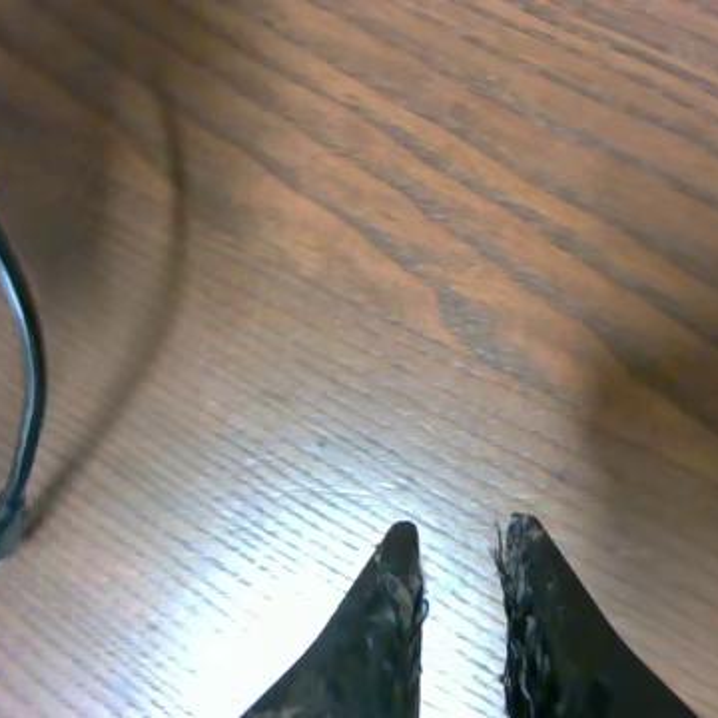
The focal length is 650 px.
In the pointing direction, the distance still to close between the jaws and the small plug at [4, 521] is 7.7 cm.
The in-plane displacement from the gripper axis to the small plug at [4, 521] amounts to 13.0 cm to the left and 5.0 cm down.
